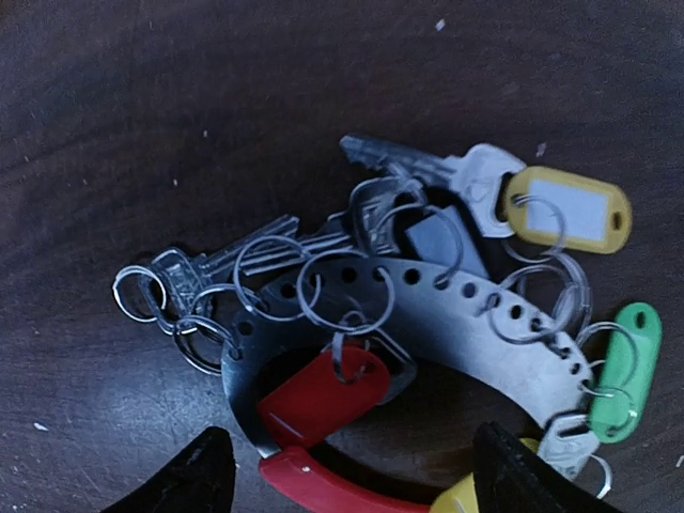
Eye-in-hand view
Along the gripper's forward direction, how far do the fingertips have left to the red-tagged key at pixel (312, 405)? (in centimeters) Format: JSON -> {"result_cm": 0.9}
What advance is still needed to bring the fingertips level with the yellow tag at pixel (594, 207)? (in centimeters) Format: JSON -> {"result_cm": 3.0}
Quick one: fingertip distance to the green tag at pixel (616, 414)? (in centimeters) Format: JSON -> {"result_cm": 8.9}
